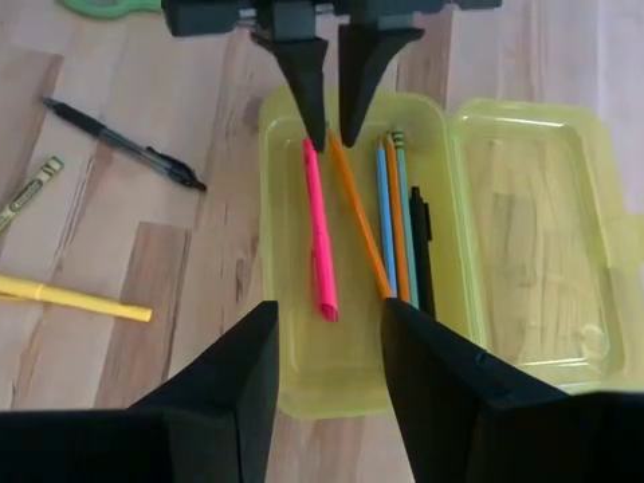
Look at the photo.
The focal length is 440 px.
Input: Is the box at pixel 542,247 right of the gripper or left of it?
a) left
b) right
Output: b)
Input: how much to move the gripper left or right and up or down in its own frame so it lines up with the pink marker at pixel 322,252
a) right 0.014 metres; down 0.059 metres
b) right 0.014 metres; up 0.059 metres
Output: a)
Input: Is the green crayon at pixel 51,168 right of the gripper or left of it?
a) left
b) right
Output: a)
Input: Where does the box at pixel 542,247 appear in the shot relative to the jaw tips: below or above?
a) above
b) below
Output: a)
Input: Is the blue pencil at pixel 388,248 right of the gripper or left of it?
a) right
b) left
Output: a)
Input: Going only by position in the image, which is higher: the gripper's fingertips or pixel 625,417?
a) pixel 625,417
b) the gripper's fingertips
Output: b)
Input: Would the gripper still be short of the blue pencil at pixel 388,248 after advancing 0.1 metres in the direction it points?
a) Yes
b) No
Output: a)
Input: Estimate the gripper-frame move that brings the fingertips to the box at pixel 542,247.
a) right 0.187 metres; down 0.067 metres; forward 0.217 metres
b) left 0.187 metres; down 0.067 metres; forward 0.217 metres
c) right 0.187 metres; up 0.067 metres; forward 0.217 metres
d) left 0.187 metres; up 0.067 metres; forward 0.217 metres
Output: a)
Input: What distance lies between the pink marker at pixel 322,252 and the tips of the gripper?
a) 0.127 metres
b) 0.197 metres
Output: b)
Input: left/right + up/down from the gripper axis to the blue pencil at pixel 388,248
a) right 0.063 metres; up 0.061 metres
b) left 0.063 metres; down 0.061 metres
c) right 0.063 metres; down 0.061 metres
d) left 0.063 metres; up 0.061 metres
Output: c)
